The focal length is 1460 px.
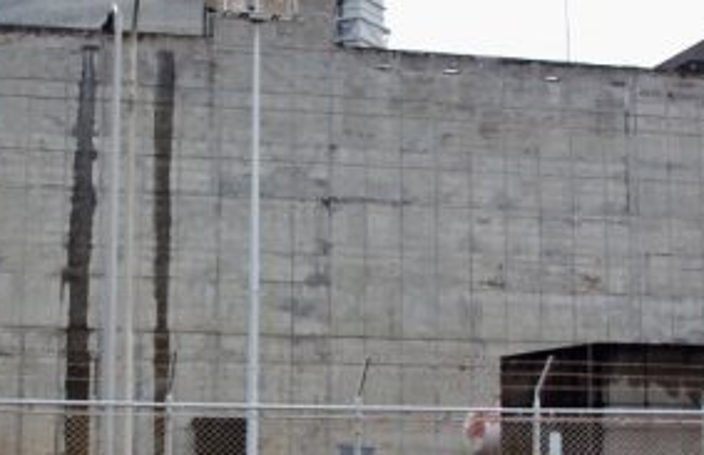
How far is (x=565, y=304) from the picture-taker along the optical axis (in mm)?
55309

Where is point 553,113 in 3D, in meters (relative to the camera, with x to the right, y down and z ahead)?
(7.65, -4.38, 56.60)

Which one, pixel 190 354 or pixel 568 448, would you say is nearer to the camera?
pixel 568 448

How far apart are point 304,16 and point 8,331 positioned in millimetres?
15899

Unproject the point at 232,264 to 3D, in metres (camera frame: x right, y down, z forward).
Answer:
(-4.30, 1.34, 52.33)

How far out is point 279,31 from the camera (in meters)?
54.2

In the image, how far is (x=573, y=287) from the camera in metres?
55.5

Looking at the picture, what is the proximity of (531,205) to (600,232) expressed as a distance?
291 centimetres

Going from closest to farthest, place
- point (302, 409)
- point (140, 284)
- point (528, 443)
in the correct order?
1. point (302, 409)
2. point (528, 443)
3. point (140, 284)

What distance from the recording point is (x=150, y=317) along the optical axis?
5136 centimetres

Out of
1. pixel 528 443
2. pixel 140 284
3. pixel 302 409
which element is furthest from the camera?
pixel 140 284

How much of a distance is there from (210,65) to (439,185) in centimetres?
960

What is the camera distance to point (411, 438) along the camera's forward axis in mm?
52728

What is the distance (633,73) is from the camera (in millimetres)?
58013

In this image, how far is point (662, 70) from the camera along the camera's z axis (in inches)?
2333

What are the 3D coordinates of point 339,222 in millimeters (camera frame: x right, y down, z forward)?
(-474, -186, 53606)

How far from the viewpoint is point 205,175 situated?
52577 mm

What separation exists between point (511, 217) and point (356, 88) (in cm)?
757

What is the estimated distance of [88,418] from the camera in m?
49.2

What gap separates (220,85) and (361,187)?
6.43 metres

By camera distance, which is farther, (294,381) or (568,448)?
(294,381)

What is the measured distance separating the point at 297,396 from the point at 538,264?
10.5 meters
